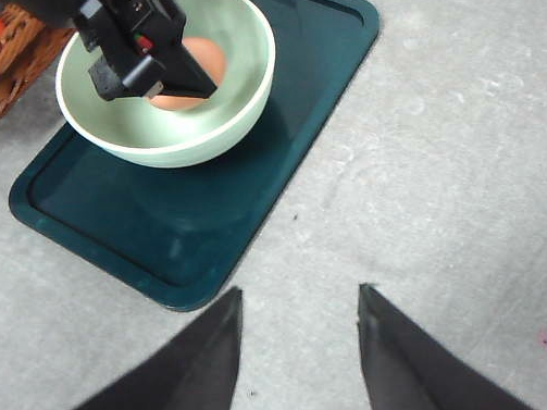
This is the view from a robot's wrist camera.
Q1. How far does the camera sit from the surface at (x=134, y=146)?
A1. It's roughly 32.4 cm from the lens.

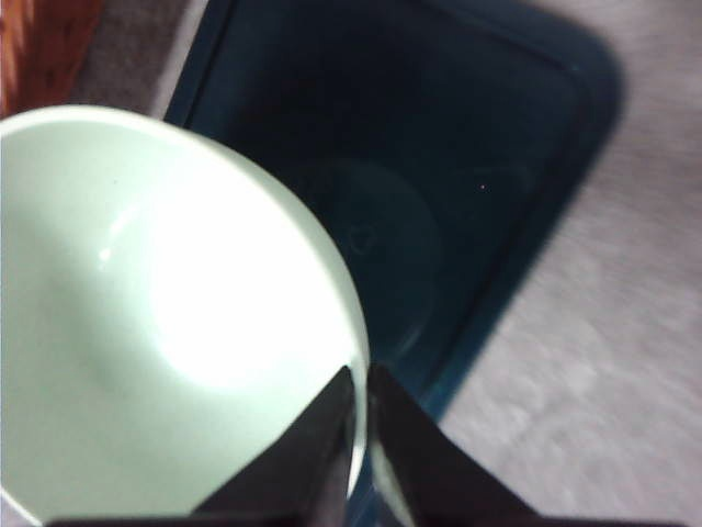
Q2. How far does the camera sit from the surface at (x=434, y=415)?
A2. It's roughly 20.1 cm from the lens.

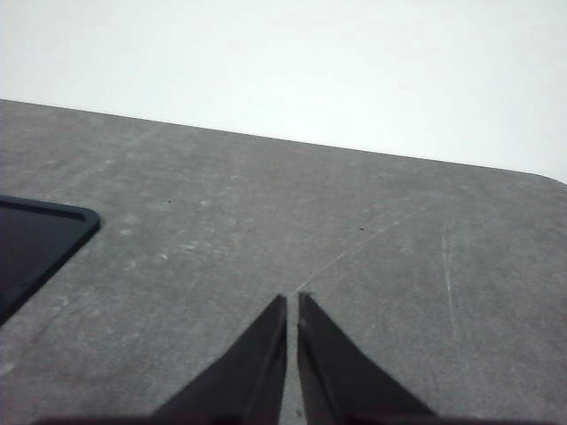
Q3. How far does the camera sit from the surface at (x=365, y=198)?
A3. It's roughly 54.7 cm from the lens.

